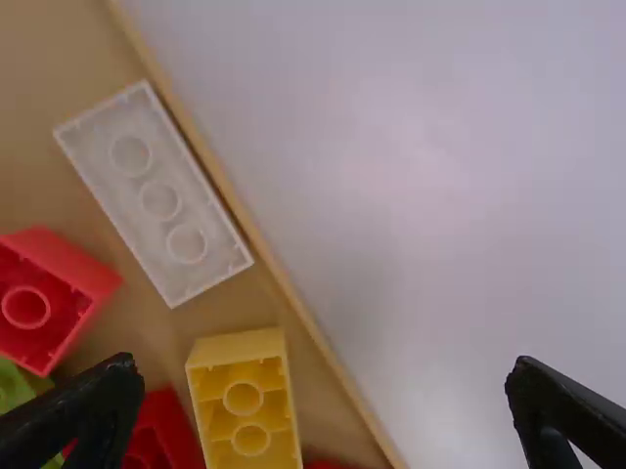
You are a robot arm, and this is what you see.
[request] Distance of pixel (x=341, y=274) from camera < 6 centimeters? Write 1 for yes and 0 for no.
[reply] 0
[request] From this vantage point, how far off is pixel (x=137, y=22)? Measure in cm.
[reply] roughly 12.2 centimeters
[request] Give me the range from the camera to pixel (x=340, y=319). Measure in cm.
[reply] roughly 15.0 centimeters
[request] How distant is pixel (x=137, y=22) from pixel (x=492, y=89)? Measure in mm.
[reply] roughly 123 millimeters
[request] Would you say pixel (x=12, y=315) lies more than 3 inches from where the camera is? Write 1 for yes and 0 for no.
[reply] 1
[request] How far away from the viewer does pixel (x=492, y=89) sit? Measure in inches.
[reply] roughly 5.4 inches
